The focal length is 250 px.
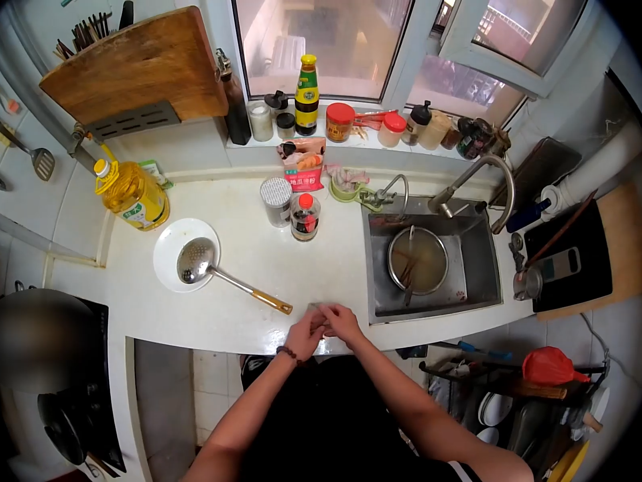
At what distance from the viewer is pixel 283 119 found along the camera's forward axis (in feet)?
2.135

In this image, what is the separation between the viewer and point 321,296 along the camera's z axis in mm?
735

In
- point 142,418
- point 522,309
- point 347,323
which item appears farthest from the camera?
point 522,309

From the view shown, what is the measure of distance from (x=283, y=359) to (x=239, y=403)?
0.134 meters

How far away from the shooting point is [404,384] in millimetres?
396

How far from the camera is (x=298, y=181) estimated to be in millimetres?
762

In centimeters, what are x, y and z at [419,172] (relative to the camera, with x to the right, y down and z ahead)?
(35.5, -24.2, 81.0)

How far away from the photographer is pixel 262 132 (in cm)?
65.8

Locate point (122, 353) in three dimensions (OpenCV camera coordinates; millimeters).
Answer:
(-709, 418, 605)

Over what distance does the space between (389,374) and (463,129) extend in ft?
2.372

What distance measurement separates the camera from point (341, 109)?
0.623m

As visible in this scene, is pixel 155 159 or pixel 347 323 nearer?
pixel 347 323

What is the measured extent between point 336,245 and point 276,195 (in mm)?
265

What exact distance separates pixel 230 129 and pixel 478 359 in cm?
159.6

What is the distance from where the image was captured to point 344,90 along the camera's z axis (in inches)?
34.29

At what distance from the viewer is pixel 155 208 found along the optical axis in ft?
2.127

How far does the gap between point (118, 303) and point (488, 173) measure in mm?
1518

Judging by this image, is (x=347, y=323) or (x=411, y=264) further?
(x=411, y=264)

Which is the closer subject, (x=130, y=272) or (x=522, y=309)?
(x=130, y=272)

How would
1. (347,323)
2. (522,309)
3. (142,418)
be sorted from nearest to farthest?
(347,323) → (142,418) → (522,309)

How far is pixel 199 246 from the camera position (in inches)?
27.02

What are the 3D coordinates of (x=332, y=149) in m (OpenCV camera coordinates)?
(0.039, -0.282, 0.730)

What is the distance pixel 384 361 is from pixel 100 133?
85.0 centimetres
